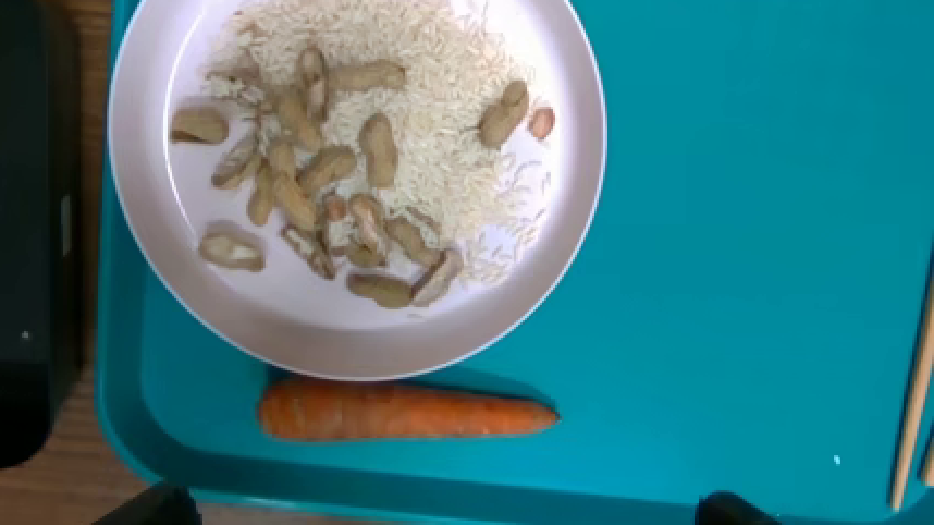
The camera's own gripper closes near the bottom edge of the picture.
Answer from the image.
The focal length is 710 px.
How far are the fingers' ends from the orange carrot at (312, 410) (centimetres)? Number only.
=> 20.1
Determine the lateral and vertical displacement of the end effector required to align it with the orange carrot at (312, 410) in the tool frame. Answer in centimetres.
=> left by 5.5 and down by 10.6
